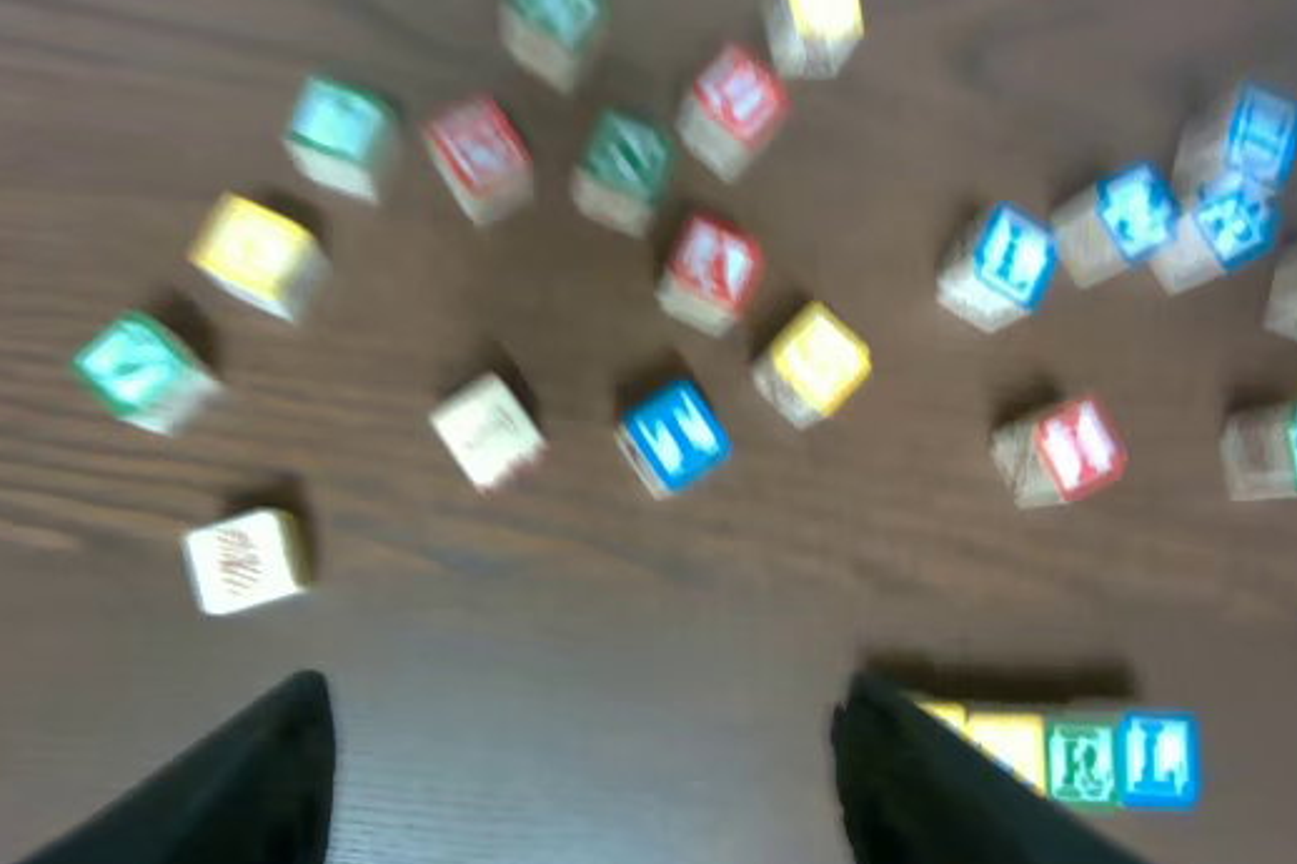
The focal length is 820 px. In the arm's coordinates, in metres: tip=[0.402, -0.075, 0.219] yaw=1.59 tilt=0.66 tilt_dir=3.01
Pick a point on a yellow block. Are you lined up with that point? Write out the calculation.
Yellow block: pixel (820, 354)
Where the gripper would land if lowered straight down: (510, 628)
Gap right in the image ≈ 0.116 m
Gap up in the image ≈ 0.105 m
Image right, in the arm's axes = (cos(yaw), sin(yaw)) = (cos(1.59), sin(1.59)) = (-0.019, 1.000)
Image up, in the arm's axes = (-sin(yaw), cos(yaw)) = (-1.000, -0.019)
Move = gap right × image right + gap up × image up = 0.116 × (-0.019, 1.000) + 0.105 × (-1.000, -0.019) = (-0.107, 0.114) m
Goal = tip + move = (0.402, -0.075) + (-0.107, 0.114) = (0.295, 0.039) m
Distance to move = √((-0.107)² + 0.114²) = 0.156 m
Lined up (within 0.02 m)? 0.156 ≥ 0.02, so no
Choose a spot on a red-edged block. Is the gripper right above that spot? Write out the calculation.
Red-edged block: pixel (1077, 442)
Where the gripper would land if lowered straight down: (510, 628)
Gap right in the image ≈ 0.219 m
Gap up in the image ≈ 0.073 m
Image right, in the arm's axes = (cos(yaw), sin(yaw)) = (cos(1.59), sin(1.59)) = (-0.019, 1.000)
Image up, in the arm's axes = (-sin(yaw), cos(yaw)) = (-1.000, -0.019)
Move = gap right × image right + gap up × image up = 0.219 × (-0.019, 1.000) + 0.073 × (-1.000, -0.019) = (-0.077, 0.218) m
Goal = tip + move = (0.402, -0.075) + (-0.077, 0.218) = (0.325, 0.143) m
Distance to move = √((-0.077)² + 0.218²) = 0.231 m
Lined up (within 0.02 m)? 0.231 ≥ 0.02, so no
